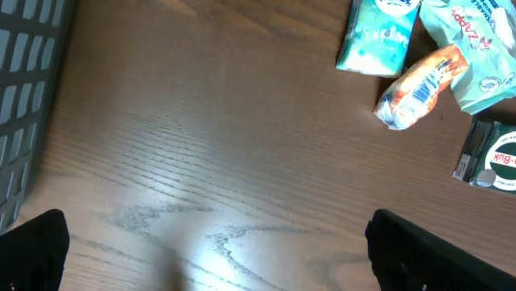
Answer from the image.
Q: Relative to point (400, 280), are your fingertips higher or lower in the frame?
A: higher
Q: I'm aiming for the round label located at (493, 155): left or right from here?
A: right
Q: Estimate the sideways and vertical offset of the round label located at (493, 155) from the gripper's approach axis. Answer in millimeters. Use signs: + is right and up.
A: 253, -81
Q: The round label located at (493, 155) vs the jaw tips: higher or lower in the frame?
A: higher
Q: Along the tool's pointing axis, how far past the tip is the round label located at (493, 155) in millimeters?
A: 167
